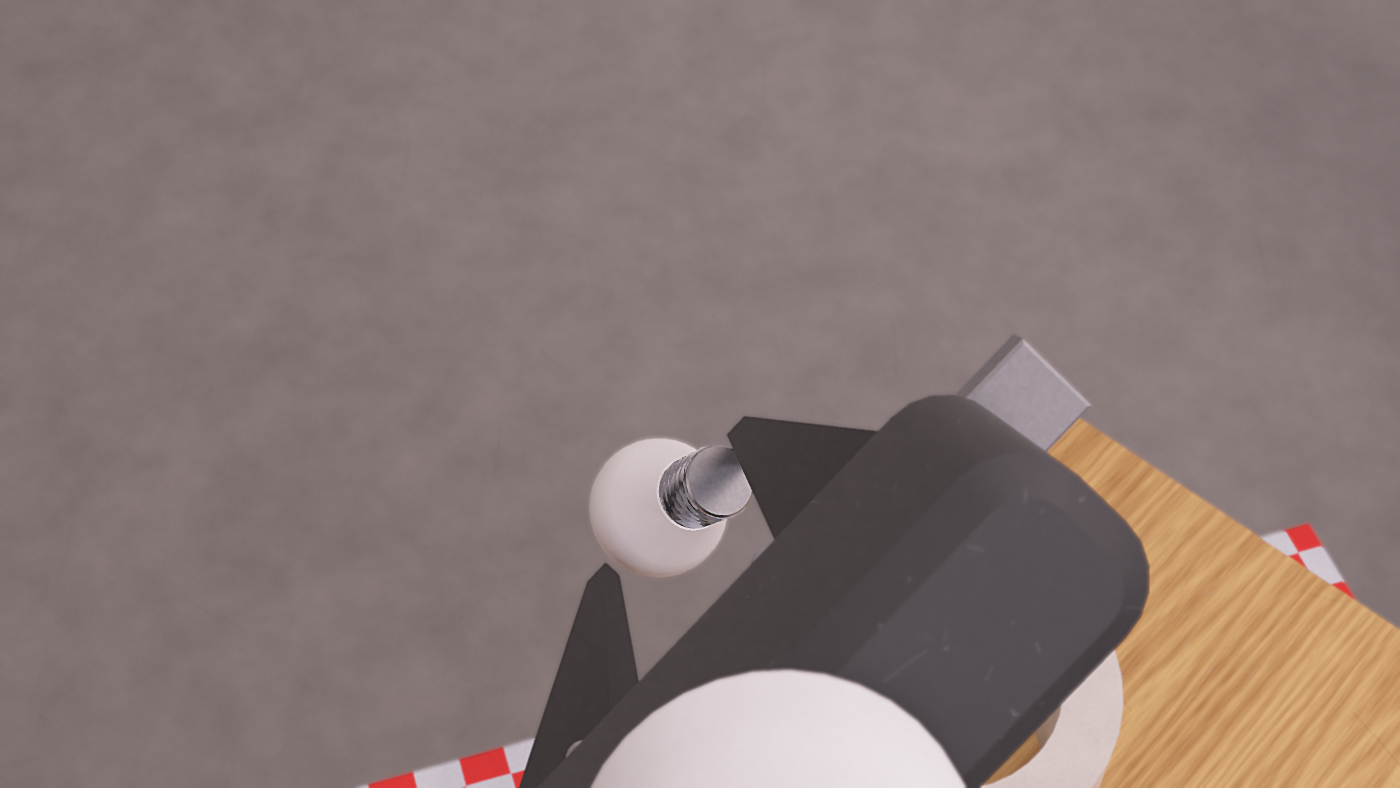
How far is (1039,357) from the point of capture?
0.240 metres

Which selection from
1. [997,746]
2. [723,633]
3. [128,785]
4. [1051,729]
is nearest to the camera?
[997,746]

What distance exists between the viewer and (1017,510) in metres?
0.194

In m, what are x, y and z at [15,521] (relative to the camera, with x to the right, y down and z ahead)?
(-0.551, 0.103, 1.554)

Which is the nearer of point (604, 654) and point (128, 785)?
point (604, 654)

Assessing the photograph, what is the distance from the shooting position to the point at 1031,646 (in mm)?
196

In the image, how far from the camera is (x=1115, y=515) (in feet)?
0.650

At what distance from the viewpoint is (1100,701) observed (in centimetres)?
58.4

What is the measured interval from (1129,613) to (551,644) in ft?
4.298

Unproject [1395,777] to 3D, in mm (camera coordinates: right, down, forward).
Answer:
(224, 124, 622)

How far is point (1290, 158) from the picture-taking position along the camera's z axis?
1.813m

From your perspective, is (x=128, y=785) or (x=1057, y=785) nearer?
(x=1057, y=785)

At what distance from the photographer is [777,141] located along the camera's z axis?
1.823 metres

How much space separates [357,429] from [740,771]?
1476 mm

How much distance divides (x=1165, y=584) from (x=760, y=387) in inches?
38.75

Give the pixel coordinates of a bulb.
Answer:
(665, 504)

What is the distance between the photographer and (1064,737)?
577 millimetres

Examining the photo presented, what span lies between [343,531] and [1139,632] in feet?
3.266
